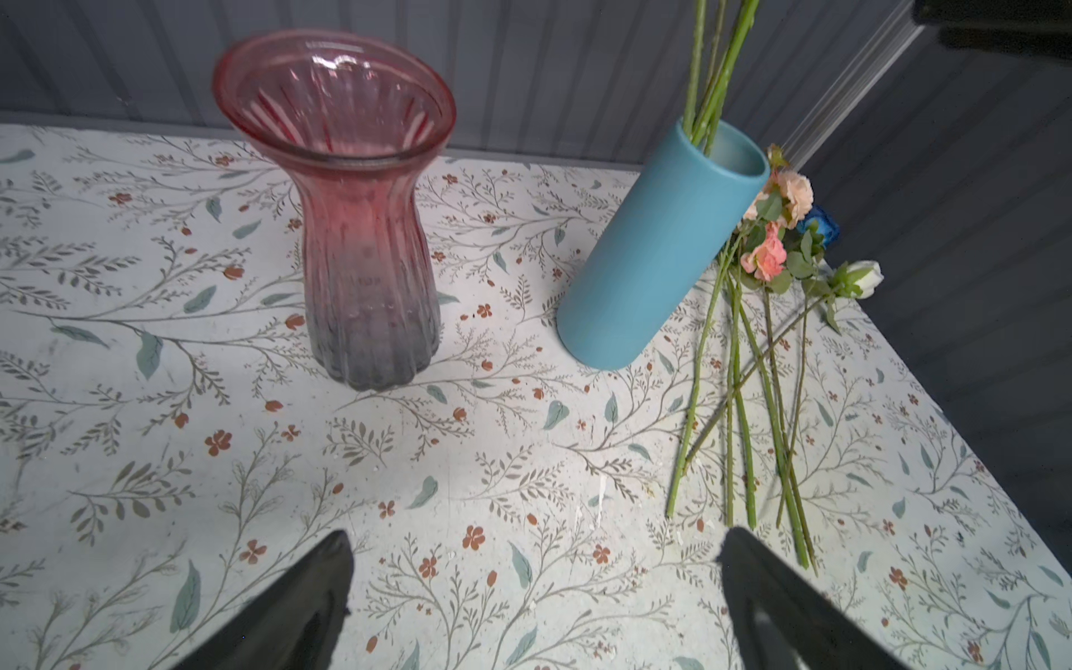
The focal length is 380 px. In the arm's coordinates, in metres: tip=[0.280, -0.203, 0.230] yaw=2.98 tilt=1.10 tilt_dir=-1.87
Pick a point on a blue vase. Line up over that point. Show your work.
Blue vase: pixel (683, 207)
Going straight down, the gripper lands at: (454, 593)
Offset right in the image ≈ 0.108 m
Offset up in the image ≈ 0.194 m
Image right, in the arm's axes = (cos(yaw), sin(yaw)) = (cos(2.98), sin(2.98)) = (-0.987, 0.161)
Image up, in the arm's axes = (-sin(yaw), cos(yaw)) = (-0.161, -0.987)
Move = offset right * image right + offset up * image up = 0.108 * (-0.987, 0.161) + 0.194 * (-0.161, -0.987) = (-0.138, -0.174) m
Goal = tip + move = (0.280, -0.203) + (-0.138, -0.174) = (0.142, -0.377) m
Length of the move = sqrt((-0.138)^2 + (-0.174)^2) = 0.222 m
Lined up before moving (within 0.02 m)? 0.222 >= 0.02, so no
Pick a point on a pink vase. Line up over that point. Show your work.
Pink vase: pixel (333, 101)
Going straight down, the gripper lands at: (454, 593)
Offset right in the image ≈ -0.107 m
Offset up in the image ≈ 0.195 m
Image right, in the arm's axes = (cos(yaw), sin(yaw)) = (cos(2.98), sin(2.98)) = (-0.987, 0.161)
Image up, in the arm's axes = (-sin(yaw), cos(yaw)) = (-0.161, -0.987)
Move = offset right * image right + offset up * image up = -0.107 * (-0.987, 0.161) + 0.195 * (-0.161, -0.987) = (0.074, -0.210) m
Goal = tip + move = (0.280, -0.203) + (0.074, -0.210) = (0.354, -0.413) m
Length of the move = sqrt(0.074^2 + (-0.210)^2) = 0.223 m
Lined up before moving (within 0.02 m)? 0.223 >= 0.02, so no
